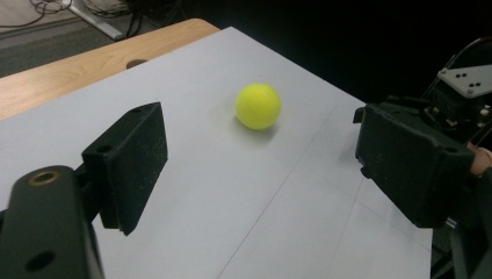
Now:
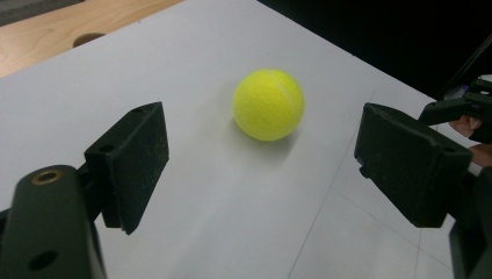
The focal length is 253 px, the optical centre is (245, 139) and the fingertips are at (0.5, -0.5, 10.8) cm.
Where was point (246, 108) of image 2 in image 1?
[243, 106]
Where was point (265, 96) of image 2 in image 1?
[255, 98]
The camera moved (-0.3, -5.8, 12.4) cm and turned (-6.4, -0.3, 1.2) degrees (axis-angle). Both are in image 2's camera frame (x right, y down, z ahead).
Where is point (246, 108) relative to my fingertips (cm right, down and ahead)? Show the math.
Match in image 1: (243, 106)
Lens distortion: small
Without the rotation = (243, 106) rotated by (6.4, 0.3, -1.2) degrees = (243, 77)
Shift in y = 77 − 108 = -31 px
Pixels from centre = 77 − 139 = -62 px
Depth = (focal length × move down − pixels from centre × move ahead) / shift = (253 × (-5.8) − (-62) × 12.4) / (-31) = (-1467.4 − (-768.8)) / (-31) = -698.6 / (-31) = 22.5 cm
Right of the camera = (x − centre x) × depth / focal length = (246 − 245) × 22.5 / 253 = 0.1 cm
Down from the camera = (y − centre y) × depth / focal length = (108 − 139) × 22.5 / 253 = -2.8 cm
Offset = (right, down, depth) − fingertips = (0.1, -2.8, 22.5) − (0.5, -0.5, 10.8) = (-0.4, -2.3, 11.7) cm
Between the fingers? no
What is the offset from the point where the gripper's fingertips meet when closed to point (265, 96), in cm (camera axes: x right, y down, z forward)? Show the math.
Match in image 1: (255, 98)
Lens distortion: small
Without the rotation = (255, 98) rotated by (6.4, 0.3, -1.2) degrees = (255, 68)
Shift in y = 68 − 96 = -28 px
Pixels from centre = 68 − 139 = -71 px
Depth = (focal length × move down − pixels from centre × move ahead) / shift = (253 × (-5.8) − (-71) × 12.4) / (-28) = (-1467.4 − (-880.4)) / (-28) = -587 / (-28) = 21.0 cm
Right of the camera = (x − centre x) × depth / focal length = (265 − 245) × 21.0 / 253 = 1.7 cm
Down from the camera = (y − centre y) × depth / focal length = (96 − 139) × 21.0 / 253 = -3.6 cm
Offset = (right, down, depth) − fingertips = (1.7, -3.6, 21.0) − (0.5, -0.5, 10.8) = (1.2, -3.1, 10.2) cm
Between the fingers? no
